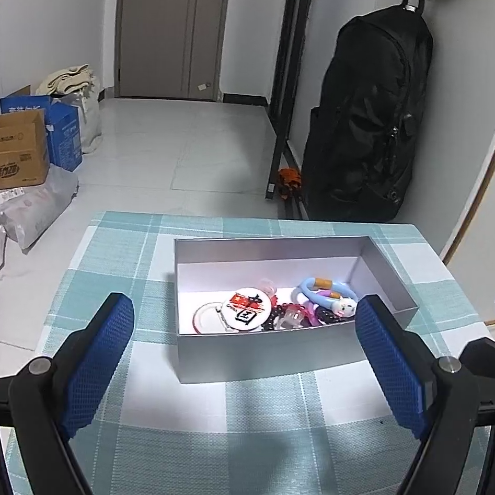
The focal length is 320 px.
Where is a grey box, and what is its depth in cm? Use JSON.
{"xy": [207, 266], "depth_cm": 26.8}
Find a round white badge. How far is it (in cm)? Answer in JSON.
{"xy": [248, 309], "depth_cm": 26.1}
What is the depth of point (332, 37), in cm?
98.1
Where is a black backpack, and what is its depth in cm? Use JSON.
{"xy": [367, 118], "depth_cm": 48.1}
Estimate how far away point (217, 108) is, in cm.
224.3
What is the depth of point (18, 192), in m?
0.869
